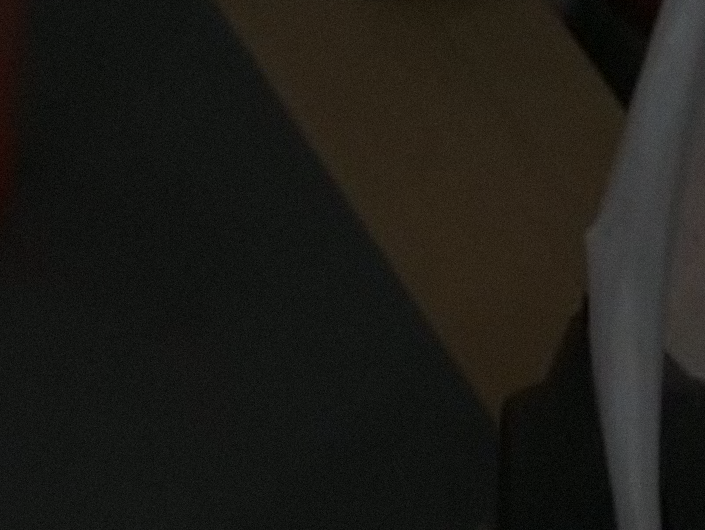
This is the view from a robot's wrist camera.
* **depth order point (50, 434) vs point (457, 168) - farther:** point (457, 168)
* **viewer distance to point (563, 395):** 12.0 cm
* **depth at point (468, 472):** 49.9 cm
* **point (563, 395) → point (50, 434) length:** 37.0 cm
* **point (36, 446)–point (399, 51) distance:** 32.4 cm
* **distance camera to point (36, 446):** 44.0 cm
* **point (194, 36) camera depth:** 57.2 cm
